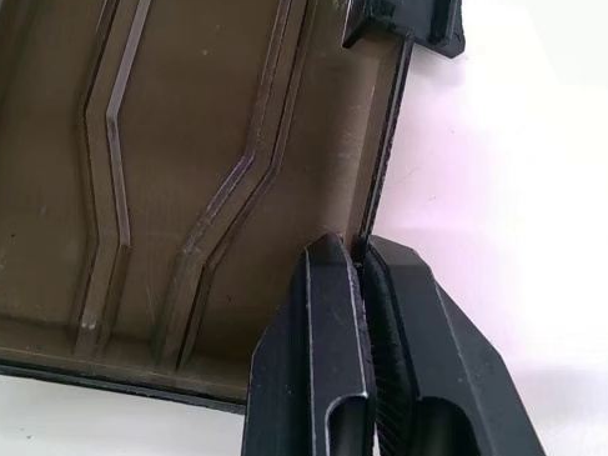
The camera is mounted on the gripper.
**Where along the depth axis is the surface at x=45, y=261, counting from the camera?**
9.0 centimeters

**Where along the depth axis is the surface at x=31, y=261, counting from the camera?**
9.0 centimeters

**Where along the depth axis is the surface at x=54, y=291, counting from the camera?**
9.0 centimeters

**Where along the depth axis is the surface at x=33, y=64, counting from the camera?**
9.5 centimeters

**Where along the depth axis is the surface at x=179, y=83, counting from the camera?**
10.1 centimeters

**Where along the depth axis is the surface at x=146, y=364, counting from the camera?**
9.0 centimeters

**camera to the surface at x=130, y=64 distance pls**
9.9 centimeters

